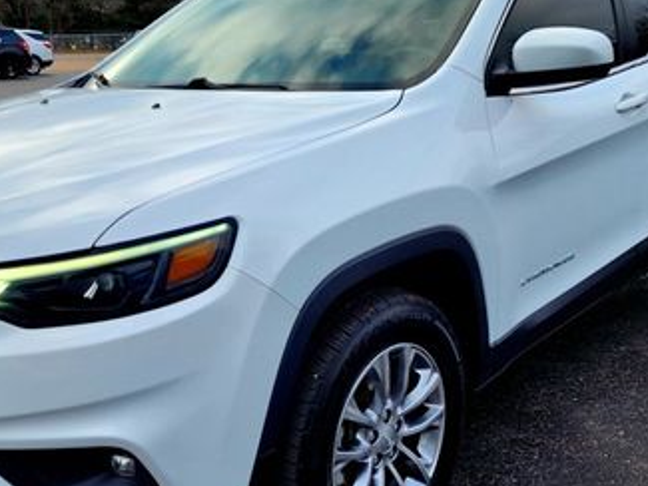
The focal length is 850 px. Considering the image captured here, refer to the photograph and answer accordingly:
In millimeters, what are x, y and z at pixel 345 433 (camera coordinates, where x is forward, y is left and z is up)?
(2181, -55, -491)

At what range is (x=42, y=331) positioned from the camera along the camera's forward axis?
5.43ft

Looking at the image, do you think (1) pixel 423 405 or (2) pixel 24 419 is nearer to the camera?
(2) pixel 24 419

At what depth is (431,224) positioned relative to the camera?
2266 mm

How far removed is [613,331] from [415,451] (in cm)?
219

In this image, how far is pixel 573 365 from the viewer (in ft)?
12.7

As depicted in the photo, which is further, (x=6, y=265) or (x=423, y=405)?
(x=423, y=405)

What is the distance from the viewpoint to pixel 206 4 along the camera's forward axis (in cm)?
360

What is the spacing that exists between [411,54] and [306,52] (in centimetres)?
39

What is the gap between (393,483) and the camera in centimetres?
237

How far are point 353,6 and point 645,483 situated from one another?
188cm

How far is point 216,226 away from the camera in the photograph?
1.77 m

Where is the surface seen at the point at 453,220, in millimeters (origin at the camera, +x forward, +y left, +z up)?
(2353, -352, 61)

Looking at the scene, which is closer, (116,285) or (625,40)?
(116,285)

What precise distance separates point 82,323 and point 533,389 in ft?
7.94

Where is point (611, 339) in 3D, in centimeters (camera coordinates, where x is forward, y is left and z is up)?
(416, -138, -47)

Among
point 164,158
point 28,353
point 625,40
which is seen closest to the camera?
point 28,353

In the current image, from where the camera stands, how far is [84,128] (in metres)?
2.39

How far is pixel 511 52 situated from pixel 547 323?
92 cm

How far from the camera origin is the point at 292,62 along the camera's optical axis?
2.82 meters

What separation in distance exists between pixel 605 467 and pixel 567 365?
3.03 ft

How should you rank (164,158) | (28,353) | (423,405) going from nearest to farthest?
(28,353), (164,158), (423,405)

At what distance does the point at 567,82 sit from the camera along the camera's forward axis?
9.09ft
